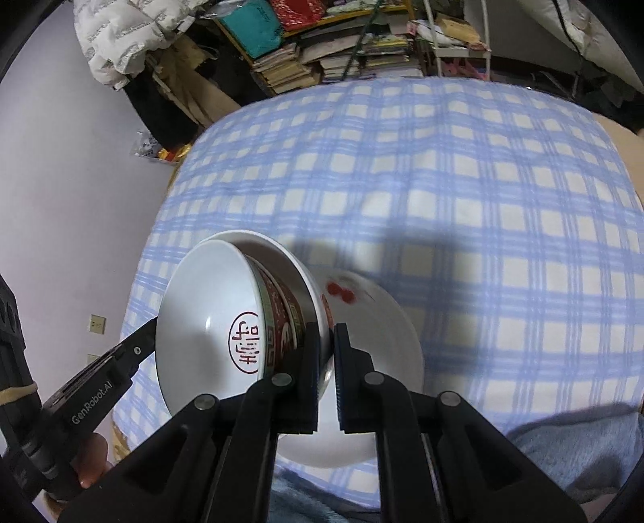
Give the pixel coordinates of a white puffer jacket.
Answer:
(120, 36)

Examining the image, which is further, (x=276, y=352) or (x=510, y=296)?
(x=510, y=296)

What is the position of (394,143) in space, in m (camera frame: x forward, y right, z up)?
(0.273, 0.091, 0.154)

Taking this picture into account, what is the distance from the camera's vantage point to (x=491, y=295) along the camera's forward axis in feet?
0.61

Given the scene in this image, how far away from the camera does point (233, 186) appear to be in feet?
1.16

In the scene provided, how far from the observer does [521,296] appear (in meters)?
0.17

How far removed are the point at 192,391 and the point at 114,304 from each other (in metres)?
1.22

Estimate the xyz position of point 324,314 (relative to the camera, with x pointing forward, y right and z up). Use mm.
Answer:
(121, 2, -23)

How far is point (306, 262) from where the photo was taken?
0.27 m

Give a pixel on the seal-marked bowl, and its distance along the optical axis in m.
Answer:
(209, 317), 0.162 m

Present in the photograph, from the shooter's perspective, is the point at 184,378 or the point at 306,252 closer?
the point at 184,378

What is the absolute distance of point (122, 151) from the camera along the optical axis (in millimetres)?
805

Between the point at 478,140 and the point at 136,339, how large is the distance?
0.39m

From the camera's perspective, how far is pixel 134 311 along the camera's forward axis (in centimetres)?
39.7

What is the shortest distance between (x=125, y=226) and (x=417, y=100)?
127.7cm

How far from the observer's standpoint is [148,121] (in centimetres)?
74.7

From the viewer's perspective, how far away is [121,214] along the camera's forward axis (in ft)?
2.94

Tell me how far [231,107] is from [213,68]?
0.736 ft

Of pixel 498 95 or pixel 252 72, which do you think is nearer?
pixel 498 95
